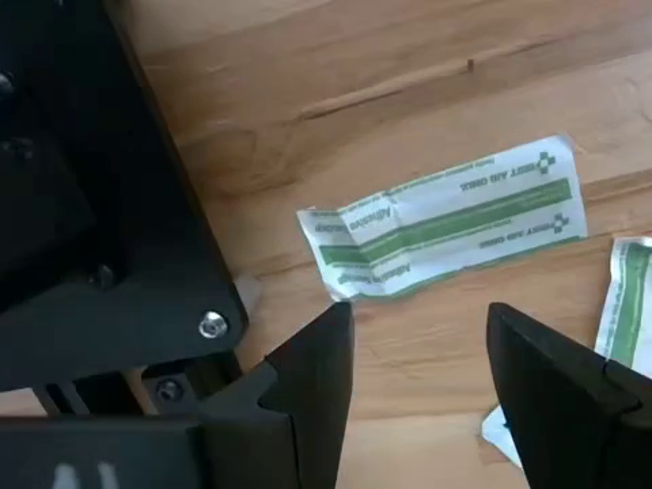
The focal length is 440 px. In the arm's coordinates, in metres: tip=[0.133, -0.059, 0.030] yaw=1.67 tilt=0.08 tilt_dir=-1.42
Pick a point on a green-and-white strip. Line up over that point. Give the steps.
Green-and-white strip: pixel (442, 215)
Where the gripper would land: (423, 267)
Gap right in the picture ≈ 0.005 m
Gap up in the picture ≈ 0.019 m
Picture right, in the arm's axes = (cos(yaw), sin(yaw)) = (cos(1.67), sin(1.67)) = (-0.099, 0.995)
Picture up, in the arm's axes = (-sin(yaw), cos(yaw)) = (-0.995, -0.099)
Move = gap right * picture right + gap up * picture up = 0.005 * (-0.099, 0.995) + 0.019 * (-0.995, -0.099) = (-0.019, 0.003) m
Target = tip + move = (0.133, -0.059) + (-0.019, 0.003) = (0.114, -0.056) m
Distance to move = sqrt((-0.019)^2 + 0.003^2) = 0.019 m
Lined up already (within 0.02 m)? 0.019 < 0.02, so yes
